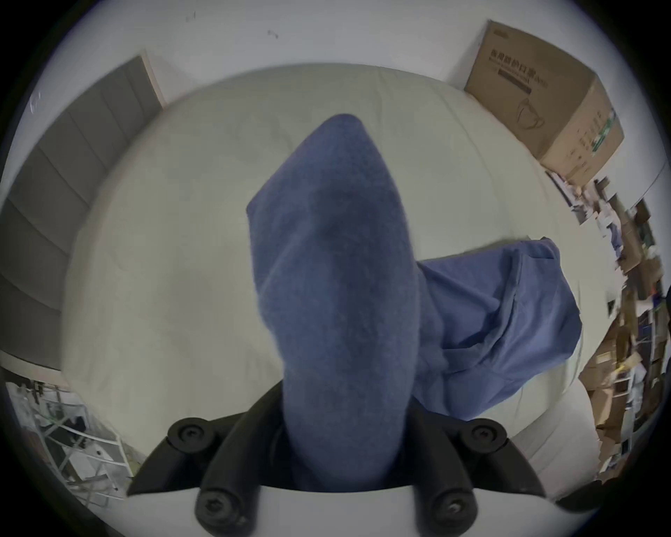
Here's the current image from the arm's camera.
For my depth test, please say which of the point at (420, 267) and the point at (431, 391) is the farther object. Use a full sentence. Between the point at (420, 267) and the point at (431, 391), the object deeper in the scene is the point at (420, 267).
For my depth test, please say which of the point at (246, 281) and the point at (496, 240) is the farther object. Use a full sentence. Between the point at (246, 281) and the point at (496, 240), the object deeper in the scene is the point at (496, 240).
For my depth test, please say which of the point at (304, 130) and the point at (460, 329) is the farther object. Use a full sentence. Between the point at (304, 130) and the point at (460, 329), the object deeper in the scene is the point at (304, 130).
